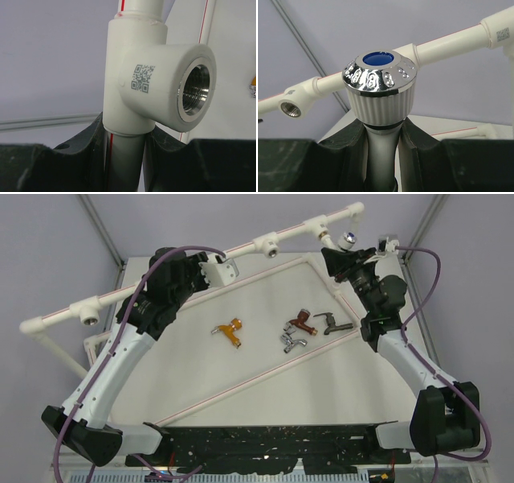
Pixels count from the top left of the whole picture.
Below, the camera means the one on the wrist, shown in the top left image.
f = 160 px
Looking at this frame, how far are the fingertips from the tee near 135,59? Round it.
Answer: 8 centimetres.
